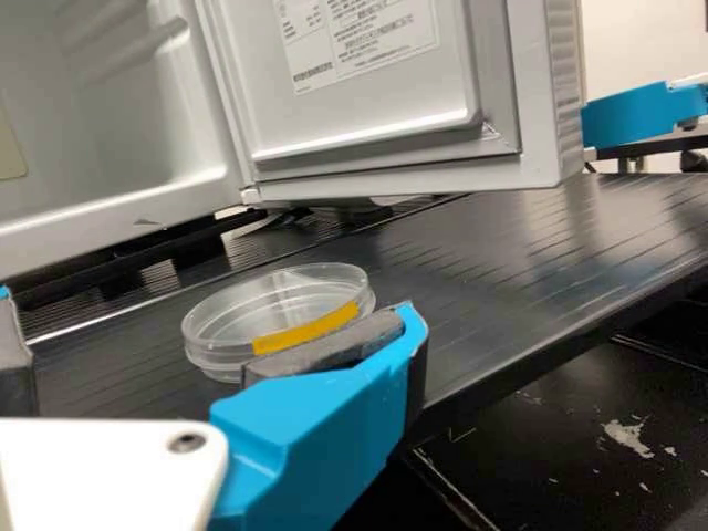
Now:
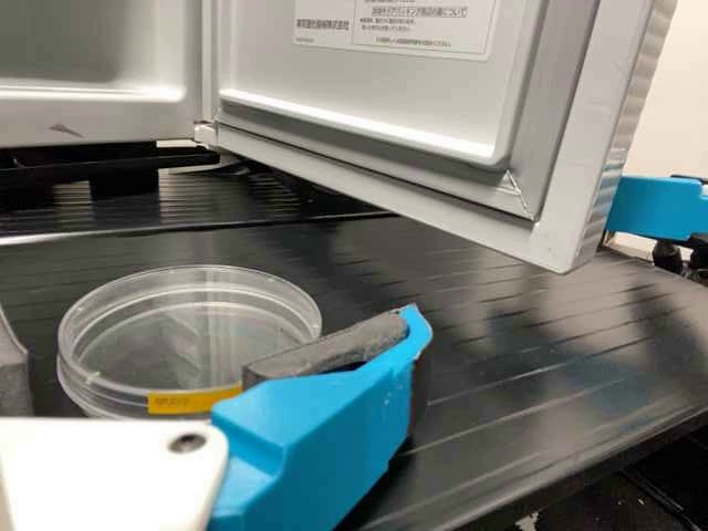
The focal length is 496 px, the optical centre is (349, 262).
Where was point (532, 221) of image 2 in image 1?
[517, 153]
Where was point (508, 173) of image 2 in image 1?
[484, 123]
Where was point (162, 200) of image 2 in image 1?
[229, 256]
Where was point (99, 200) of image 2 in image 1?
[181, 271]
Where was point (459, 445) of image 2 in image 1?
[495, 328]
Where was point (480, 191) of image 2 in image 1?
[469, 147]
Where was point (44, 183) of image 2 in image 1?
[136, 268]
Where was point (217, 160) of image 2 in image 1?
[265, 215]
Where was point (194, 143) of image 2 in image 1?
[244, 207]
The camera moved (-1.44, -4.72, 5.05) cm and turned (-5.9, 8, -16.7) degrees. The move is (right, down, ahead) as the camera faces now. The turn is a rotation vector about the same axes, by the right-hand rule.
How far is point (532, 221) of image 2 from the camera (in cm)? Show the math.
In image 1: (517, 153)
Lens distortion: small
With the camera's turn undone = (517, 153) rotated by (5.9, -8, 16.7) degrees = (477, 147)
Disparity in y = 147 - 221 = -74 px
Pixels from centre = 147 - 262 = -115 px
Depth = (focal length · move down - pixels from centre · move ahead) / disparity = (496 · (-4.72) - (-115) · 5.05) / (-74) = (-2341.12 - (-580.75)) / (-74) = -1760.37 / (-74) = 23.8 cm
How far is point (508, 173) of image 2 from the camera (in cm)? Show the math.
In image 1: (484, 123)
Lens distortion: small
With the camera's turn undone = (484, 123) rotated by (5.9, -8, 16.7) degrees = (457, 108)
Disparity in y = 108 - 173 = -65 px
Pixels from centre = 108 - 262 = -154 px
Depth = (focal length · move down - pixels from centre · move ahead) / disparity = (496 · (-4.72) - (-154) · 5.05) / (-65) = (-2341.12 - (-777.7)) / (-65) = -1563.42 / (-65) = 24.1 cm
